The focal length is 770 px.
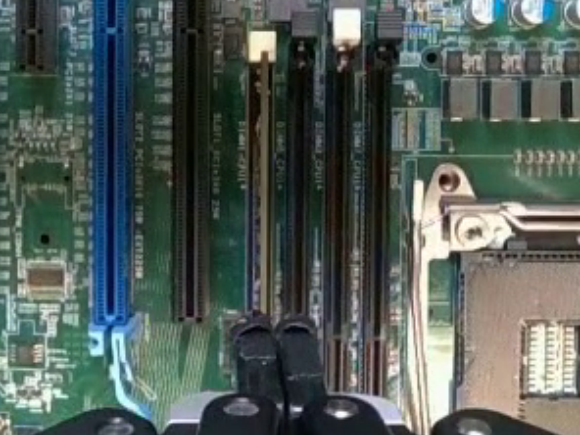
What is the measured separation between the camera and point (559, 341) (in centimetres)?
21.5

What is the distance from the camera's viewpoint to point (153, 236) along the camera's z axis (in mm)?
206

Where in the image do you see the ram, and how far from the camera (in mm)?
(263, 181), 202 mm

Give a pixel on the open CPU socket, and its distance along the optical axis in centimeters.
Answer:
(547, 338), 21.5 centimeters

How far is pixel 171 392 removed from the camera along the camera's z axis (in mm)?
212

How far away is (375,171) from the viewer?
0.664ft

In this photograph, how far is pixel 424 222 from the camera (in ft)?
0.683

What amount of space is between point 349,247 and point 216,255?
0.115 ft

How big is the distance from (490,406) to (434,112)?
0.080 metres

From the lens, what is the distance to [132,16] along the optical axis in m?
0.194

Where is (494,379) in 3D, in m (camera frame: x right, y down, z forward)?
(0.053, 0.042, 0.215)

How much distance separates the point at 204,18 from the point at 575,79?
0.096 m

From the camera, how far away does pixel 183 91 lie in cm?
19.5

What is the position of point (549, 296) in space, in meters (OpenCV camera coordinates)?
(0.067, 0.020, 0.212)

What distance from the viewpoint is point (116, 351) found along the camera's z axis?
0.640 ft

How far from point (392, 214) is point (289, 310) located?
0.122 feet
